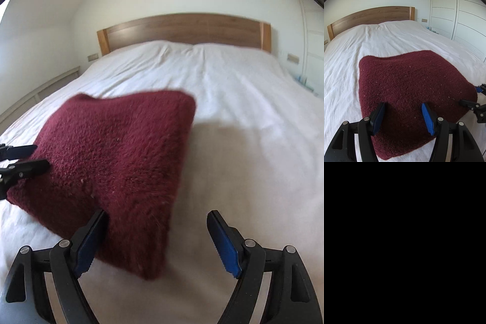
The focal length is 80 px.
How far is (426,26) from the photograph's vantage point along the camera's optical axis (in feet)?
5.032

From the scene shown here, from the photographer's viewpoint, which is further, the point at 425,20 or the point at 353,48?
the point at 425,20

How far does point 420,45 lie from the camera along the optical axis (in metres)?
0.418

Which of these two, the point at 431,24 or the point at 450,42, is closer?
the point at 450,42

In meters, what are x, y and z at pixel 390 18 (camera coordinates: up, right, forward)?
(1.217, -0.271, 1.091)

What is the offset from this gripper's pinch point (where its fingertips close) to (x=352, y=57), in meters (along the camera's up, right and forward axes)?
(0.165, -0.277, 0.193)

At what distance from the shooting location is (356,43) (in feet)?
1.636

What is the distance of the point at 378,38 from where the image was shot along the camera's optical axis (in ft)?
1.741

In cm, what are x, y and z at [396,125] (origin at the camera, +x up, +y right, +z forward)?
(-7.1, -1.3, 10.8)

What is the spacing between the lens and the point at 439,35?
2.249 feet

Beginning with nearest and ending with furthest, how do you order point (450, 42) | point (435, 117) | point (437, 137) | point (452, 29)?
1. point (437, 137)
2. point (435, 117)
3. point (450, 42)
4. point (452, 29)

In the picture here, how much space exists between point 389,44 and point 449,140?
521 millimetres

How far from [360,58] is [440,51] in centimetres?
41.6

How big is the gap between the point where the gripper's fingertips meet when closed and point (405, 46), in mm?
353

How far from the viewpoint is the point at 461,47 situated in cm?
50.0

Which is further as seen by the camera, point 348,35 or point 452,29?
point 452,29

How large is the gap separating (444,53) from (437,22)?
5.448 ft

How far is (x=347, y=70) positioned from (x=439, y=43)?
60.2 cm

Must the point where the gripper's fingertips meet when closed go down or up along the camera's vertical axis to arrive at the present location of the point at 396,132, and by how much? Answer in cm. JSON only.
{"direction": "down", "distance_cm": 4.2}

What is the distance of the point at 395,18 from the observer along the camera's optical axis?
1.125 metres

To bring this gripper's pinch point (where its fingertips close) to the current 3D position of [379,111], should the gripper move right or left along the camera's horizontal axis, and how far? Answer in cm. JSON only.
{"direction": "left", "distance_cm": 3.1}

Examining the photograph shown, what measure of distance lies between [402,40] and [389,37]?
13.0 cm

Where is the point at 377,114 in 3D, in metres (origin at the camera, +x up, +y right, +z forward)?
(-0.040, -0.034, 0.083)

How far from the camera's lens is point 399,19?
115.6 centimetres

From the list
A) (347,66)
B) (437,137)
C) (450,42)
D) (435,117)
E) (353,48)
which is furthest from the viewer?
(450,42)

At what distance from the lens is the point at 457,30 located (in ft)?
3.226

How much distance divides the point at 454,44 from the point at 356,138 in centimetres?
82.1
